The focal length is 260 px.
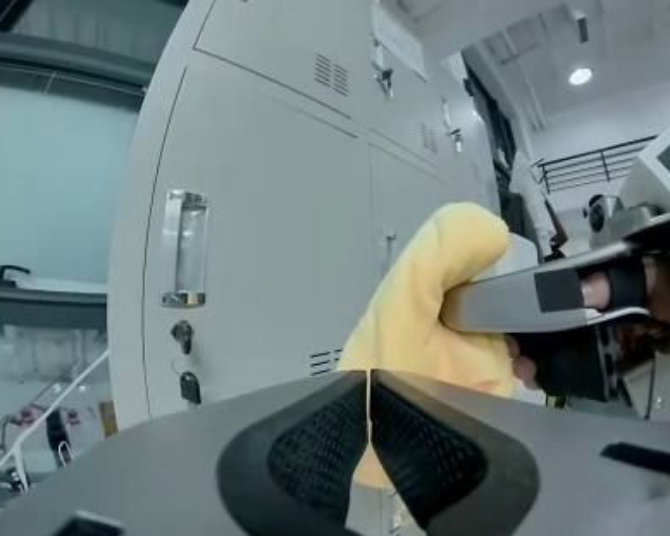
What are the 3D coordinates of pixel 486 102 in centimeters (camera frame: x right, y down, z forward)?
(296.7, -329.2, 405.5)

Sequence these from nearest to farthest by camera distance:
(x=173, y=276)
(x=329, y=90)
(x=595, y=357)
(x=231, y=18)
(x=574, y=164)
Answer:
1. (x=595, y=357)
2. (x=173, y=276)
3. (x=231, y=18)
4. (x=329, y=90)
5. (x=574, y=164)

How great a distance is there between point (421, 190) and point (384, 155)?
0.395 ft

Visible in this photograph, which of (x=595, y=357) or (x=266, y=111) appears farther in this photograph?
(x=266, y=111)

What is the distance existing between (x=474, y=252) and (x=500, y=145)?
558.4cm

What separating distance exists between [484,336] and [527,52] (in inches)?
235.84

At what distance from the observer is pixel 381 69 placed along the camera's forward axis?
462 millimetres

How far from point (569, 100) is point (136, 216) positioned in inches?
300.44

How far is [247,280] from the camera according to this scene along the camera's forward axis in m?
0.28

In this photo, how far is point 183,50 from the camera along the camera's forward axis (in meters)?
0.23

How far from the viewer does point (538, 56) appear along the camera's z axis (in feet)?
10.06

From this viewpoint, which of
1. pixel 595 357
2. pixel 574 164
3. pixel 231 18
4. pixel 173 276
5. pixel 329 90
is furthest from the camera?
pixel 574 164

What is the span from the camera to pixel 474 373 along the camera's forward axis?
127 mm

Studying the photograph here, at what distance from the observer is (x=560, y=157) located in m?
4.51

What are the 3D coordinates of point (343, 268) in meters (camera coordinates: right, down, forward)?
(0.012, 0.000, 0.365)

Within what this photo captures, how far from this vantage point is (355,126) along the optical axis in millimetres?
399

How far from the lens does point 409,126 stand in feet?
1.65

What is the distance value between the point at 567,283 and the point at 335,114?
39.1cm

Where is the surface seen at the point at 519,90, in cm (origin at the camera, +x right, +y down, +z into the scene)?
(381.8, -372.7, 394.0)

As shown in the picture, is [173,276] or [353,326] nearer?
[173,276]

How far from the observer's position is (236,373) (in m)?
0.26

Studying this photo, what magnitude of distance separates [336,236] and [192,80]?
268 millimetres

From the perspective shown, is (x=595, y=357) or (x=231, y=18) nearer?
(x=595, y=357)
